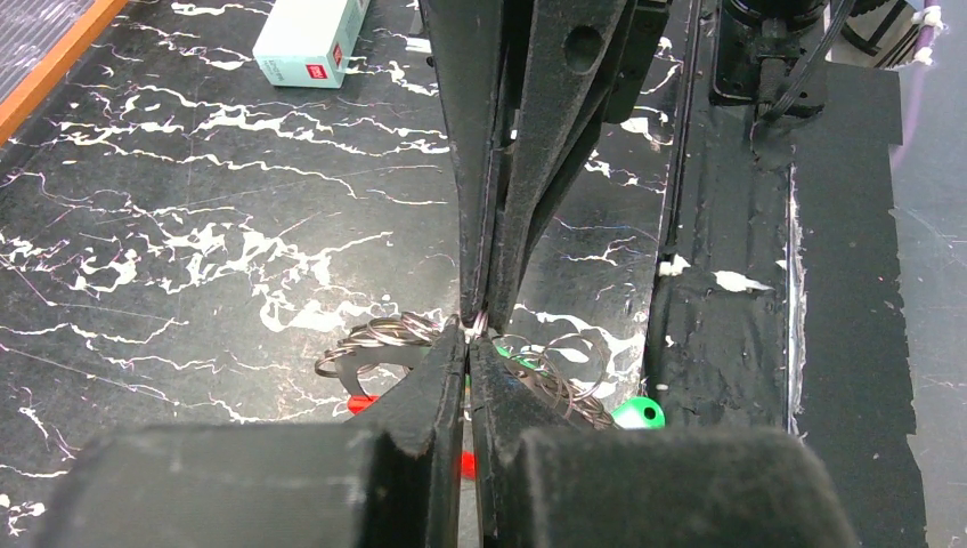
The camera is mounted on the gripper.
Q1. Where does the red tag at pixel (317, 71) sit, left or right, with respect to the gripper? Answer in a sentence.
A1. Relative to the gripper, the red tag at pixel (317, 71) is on the left.

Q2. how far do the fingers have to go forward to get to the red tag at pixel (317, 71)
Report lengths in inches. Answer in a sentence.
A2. Looking down the gripper's axis, the fingertips are behind the red tag at pixel (317, 71) by 9.9 in.

